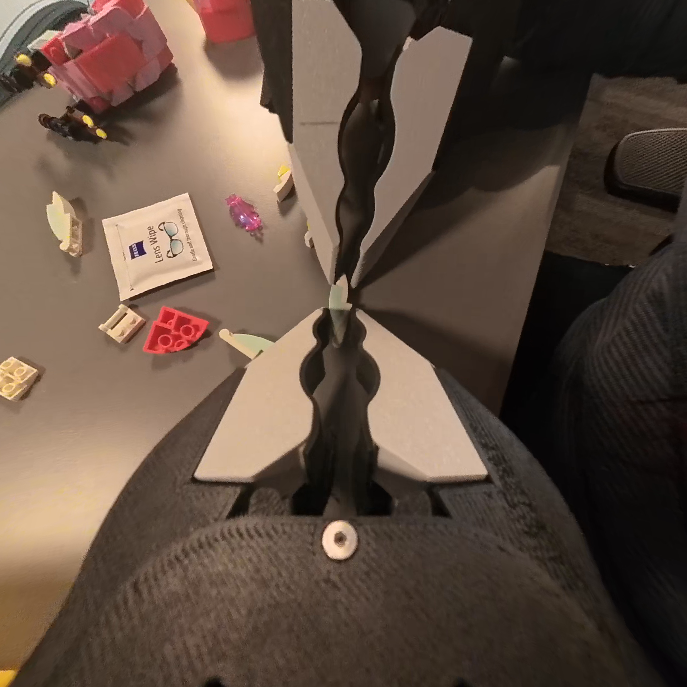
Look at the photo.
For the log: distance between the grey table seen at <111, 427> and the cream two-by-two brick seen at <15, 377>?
54 millimetres

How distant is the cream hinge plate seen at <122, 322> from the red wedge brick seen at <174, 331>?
29 millimetres

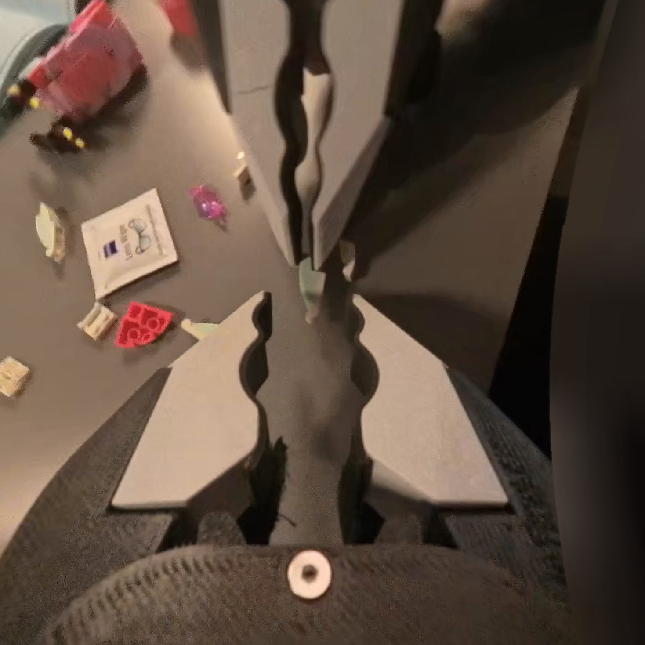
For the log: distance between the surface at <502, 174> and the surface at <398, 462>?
167 millimetres

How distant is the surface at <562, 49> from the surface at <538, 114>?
44 millimetres

